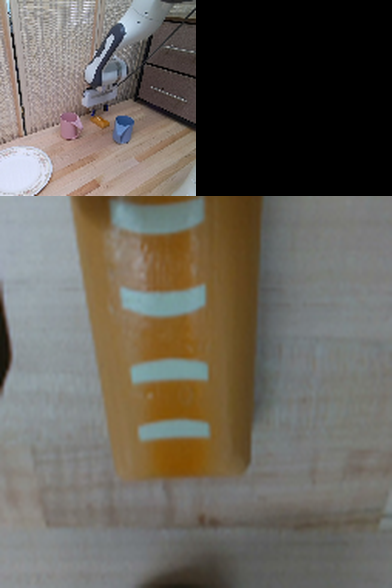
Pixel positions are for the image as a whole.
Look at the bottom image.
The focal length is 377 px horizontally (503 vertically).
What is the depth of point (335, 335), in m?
0.118
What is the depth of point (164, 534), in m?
0.156
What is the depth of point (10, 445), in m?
0.135
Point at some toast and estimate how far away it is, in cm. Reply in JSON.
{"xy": [176, 335], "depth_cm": 9.1}
